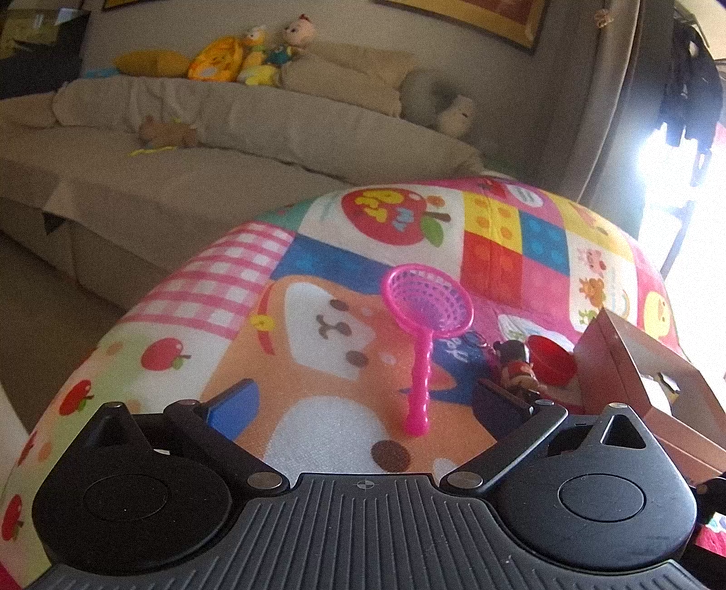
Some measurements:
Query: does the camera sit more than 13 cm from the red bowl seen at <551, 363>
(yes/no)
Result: Yes.
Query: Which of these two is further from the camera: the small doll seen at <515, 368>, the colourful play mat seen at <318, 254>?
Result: colourful play mat
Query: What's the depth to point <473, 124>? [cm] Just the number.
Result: 119.3
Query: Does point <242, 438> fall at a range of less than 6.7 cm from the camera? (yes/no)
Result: No.
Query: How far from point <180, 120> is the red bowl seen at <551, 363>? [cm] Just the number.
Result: 149.8
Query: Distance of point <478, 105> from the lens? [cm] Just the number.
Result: 116.4
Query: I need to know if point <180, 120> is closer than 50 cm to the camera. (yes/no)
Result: No.
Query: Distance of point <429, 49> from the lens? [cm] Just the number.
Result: 109.7
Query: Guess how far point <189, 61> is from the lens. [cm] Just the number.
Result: 117.3
